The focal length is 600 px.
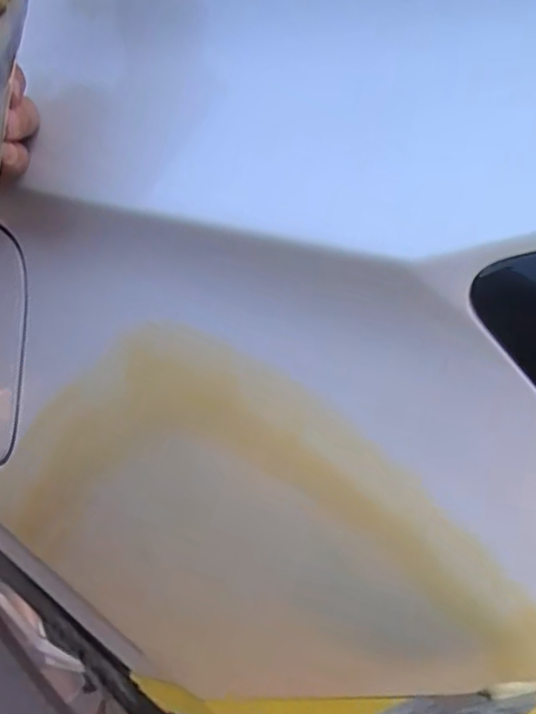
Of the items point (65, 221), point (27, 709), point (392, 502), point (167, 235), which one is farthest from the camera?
point (27, 709)

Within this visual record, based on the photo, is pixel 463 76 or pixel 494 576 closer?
pixel 494 576

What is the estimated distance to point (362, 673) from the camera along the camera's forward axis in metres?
0.295

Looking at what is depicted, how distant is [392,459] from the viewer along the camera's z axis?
23.6 centimetres

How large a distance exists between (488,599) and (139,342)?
0.622 ft

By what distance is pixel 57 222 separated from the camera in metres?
0.316

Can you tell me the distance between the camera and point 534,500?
0.208 meters

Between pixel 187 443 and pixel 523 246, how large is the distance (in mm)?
176

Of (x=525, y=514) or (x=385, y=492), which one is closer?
(x=525, y=514)

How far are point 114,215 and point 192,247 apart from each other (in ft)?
0.159

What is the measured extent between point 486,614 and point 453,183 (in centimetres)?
24.7

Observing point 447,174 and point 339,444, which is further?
point 447,174

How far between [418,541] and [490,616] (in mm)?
39

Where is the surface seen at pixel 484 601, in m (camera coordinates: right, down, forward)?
(0.084, 0.095, 0.233)

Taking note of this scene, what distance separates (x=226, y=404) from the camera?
10.71 inches

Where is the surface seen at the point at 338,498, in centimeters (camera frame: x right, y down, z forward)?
(3.0, 5.9, 25.4)

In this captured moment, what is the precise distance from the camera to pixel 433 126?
31.5cm

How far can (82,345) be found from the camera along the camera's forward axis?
0.321 metres

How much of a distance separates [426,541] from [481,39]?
0.196 m

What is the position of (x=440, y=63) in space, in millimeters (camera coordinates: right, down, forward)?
(76, -129, 254)

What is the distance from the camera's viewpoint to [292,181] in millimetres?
443

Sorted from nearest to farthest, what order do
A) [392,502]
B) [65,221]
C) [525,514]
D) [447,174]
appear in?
[525,514]
[392,502]
[65,221]
[447,174]

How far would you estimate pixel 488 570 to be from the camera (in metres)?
0.226
